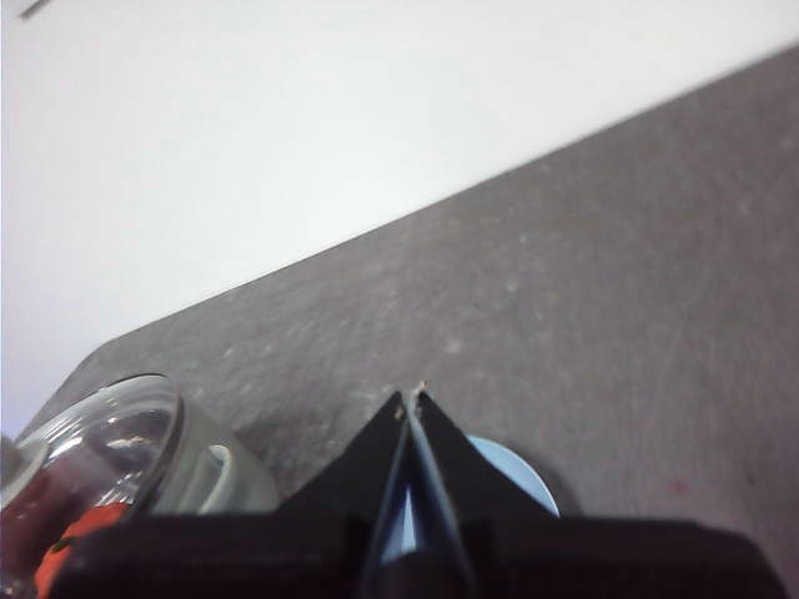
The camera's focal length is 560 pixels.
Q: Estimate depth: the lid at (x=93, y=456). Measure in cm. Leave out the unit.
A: 47.7
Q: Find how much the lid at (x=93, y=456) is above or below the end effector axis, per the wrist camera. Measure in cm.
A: 22.5 down
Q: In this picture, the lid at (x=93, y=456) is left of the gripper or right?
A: left
